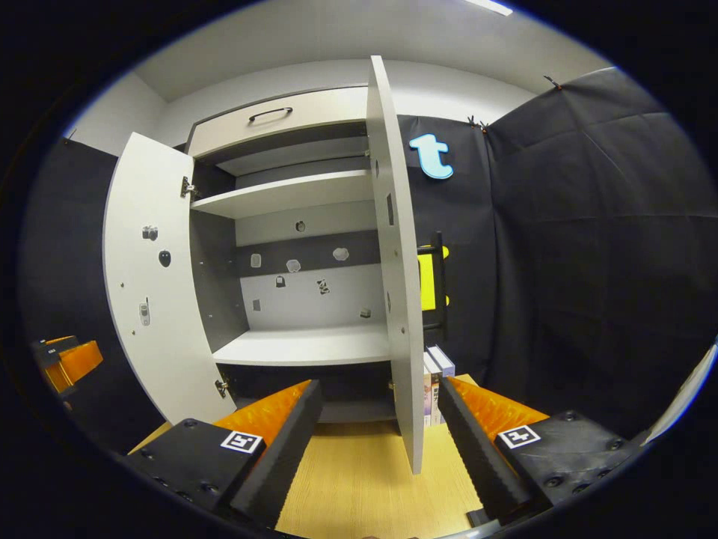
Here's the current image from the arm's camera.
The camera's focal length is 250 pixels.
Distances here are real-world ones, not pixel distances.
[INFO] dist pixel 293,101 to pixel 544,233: 42.4 in.
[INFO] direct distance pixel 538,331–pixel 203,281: 52.0 in.
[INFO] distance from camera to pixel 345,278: 32.3 in.
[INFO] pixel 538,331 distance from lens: 32.4 in.
